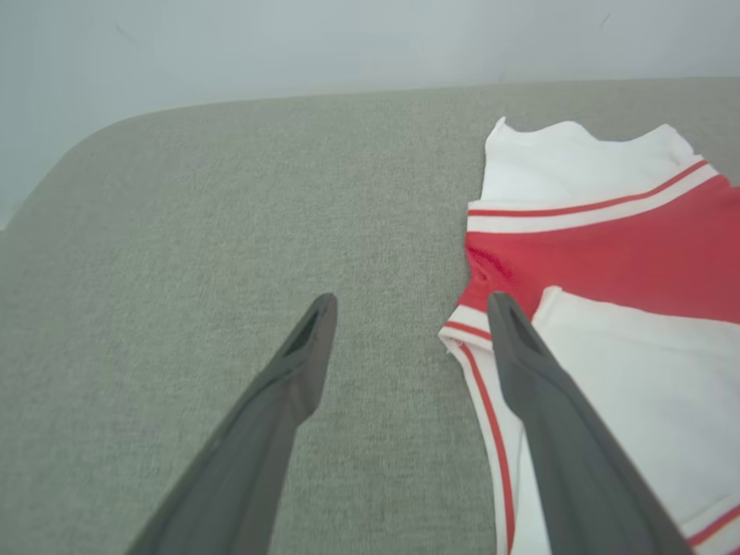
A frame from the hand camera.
### Let me know the depth of the point at (12, 486). In cm, please. Round it.
19 centimetres

### Let me know the depth of the point at (529, 253). In cm, please. Round it.
21 centimetres

### Let me know the depth of the point at (698, 50). In cm, please. Round it.
45 centimetres

